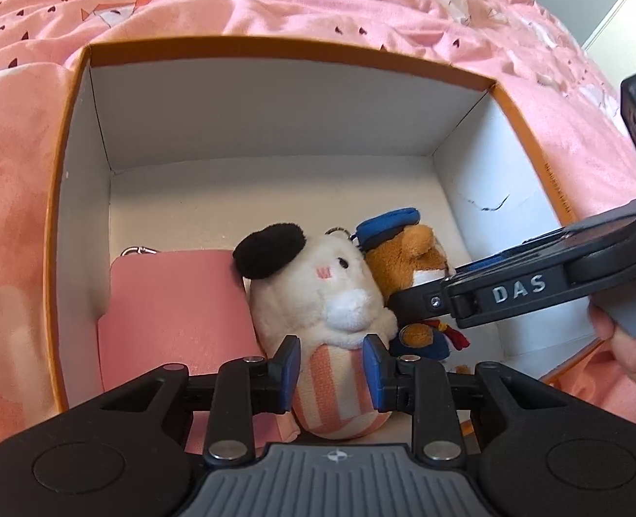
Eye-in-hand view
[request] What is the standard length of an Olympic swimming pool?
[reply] 50 metres
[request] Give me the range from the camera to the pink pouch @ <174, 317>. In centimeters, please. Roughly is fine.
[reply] 16 cm.
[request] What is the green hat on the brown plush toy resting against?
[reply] The hat is blue, not green.
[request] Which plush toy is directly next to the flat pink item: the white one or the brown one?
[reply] White
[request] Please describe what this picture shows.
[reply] A black gripper is positioned over an open box on pink fabric, with plush toys and a flat pink item inside the box, while another black tool marked with lettering reaches in from the right.
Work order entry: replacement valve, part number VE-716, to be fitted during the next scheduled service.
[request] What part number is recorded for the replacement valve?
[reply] VE-716
